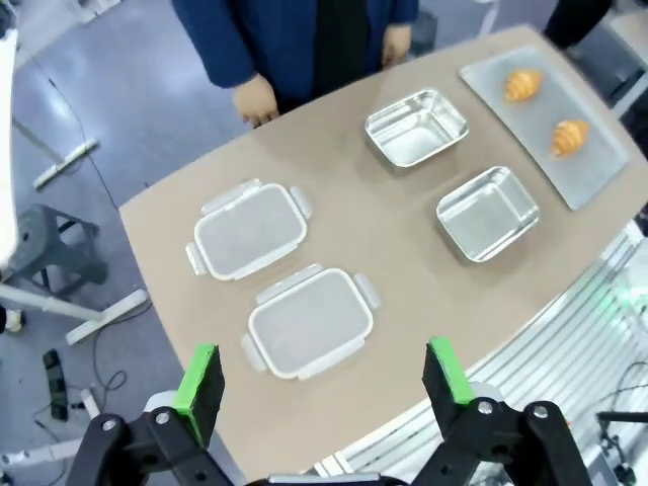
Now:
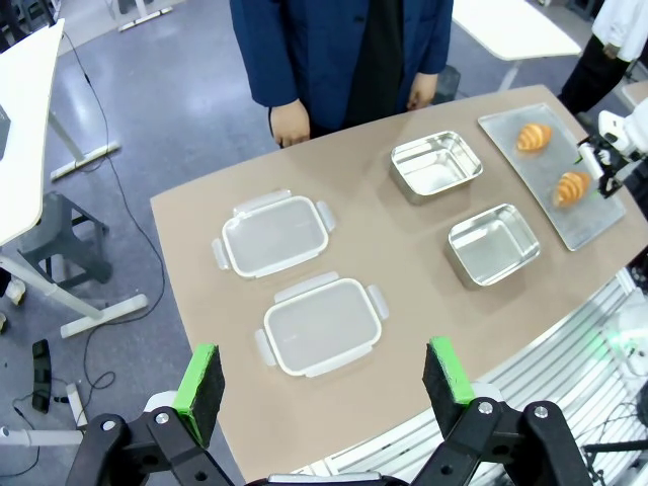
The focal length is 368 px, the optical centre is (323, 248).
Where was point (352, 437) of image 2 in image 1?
[354, 435]
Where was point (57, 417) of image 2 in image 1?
[77, 424]
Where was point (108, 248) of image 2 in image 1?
[101, 248]
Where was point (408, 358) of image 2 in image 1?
[404, 347]
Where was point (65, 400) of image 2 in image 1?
[81, 406]
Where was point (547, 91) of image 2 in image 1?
[532, 32]
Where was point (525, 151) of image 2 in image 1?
[515, 102]
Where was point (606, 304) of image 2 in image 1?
[614, 257]
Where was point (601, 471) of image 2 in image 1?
[616, 436]
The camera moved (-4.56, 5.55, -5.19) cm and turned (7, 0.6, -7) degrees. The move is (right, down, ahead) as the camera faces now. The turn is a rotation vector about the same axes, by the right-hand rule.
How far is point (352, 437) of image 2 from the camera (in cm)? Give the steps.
In image 1: (354, 435)
Lens distortion: too large to triangulate
Estimated depth ~ 55.1 cm
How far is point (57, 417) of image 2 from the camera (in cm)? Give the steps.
In image 1: (77, 424)
Lens distortion: too large to triangulate
Estimated depth ~ 126.7 cm
